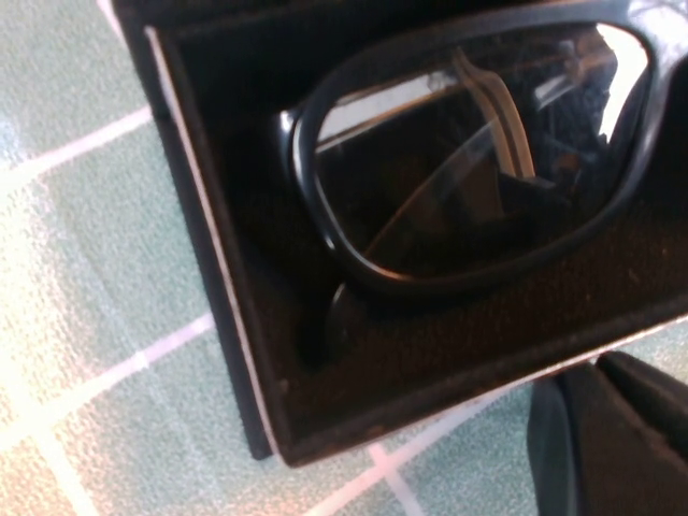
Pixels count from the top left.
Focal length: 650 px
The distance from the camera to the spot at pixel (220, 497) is 11.2 cm.
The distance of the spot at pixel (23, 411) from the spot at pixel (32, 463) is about 0.9 cm.
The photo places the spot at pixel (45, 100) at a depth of 12.0 cm.
